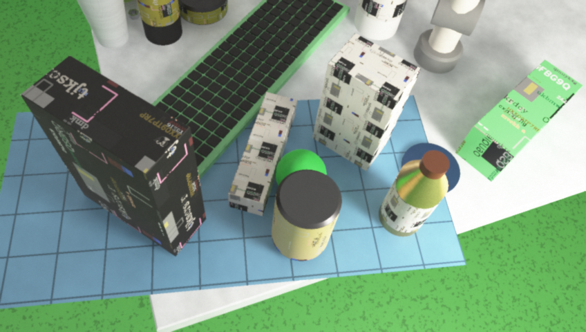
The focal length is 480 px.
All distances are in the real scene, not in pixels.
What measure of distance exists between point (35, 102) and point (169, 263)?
0.808ft

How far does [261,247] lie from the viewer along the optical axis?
609 millimetres

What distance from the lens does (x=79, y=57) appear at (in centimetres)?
159.7

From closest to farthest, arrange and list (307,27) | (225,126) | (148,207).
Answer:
(148,207)
(225,126)
(307,27)

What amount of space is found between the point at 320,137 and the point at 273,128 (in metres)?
0.073

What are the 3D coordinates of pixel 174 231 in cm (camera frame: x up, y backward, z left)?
(-7.4, -54.5, 13.5)

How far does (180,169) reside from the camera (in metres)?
0.474

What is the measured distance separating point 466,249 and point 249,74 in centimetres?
92.2

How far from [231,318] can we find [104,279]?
68.8cm

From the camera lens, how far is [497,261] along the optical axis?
1350mm

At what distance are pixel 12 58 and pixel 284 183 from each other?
1.429 meters

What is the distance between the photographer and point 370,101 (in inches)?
22.39

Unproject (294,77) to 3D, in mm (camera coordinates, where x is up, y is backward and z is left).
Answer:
(141, -759, -2)

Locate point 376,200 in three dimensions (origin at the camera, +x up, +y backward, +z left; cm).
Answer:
(-4.7, -65.8, -11.4)

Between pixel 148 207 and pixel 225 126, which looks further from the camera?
pixel 225 126

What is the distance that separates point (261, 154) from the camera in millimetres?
634

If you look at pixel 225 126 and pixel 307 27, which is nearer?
pixel 225 126

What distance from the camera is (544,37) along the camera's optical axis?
0.855 metres

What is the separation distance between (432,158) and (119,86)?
13.18 inches

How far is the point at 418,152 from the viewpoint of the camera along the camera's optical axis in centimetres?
69.9

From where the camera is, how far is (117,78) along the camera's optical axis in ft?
2.388

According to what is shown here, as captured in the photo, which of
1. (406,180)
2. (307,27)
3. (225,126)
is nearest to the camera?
(406,180)

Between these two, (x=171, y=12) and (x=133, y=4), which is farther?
(x=133, y=4)
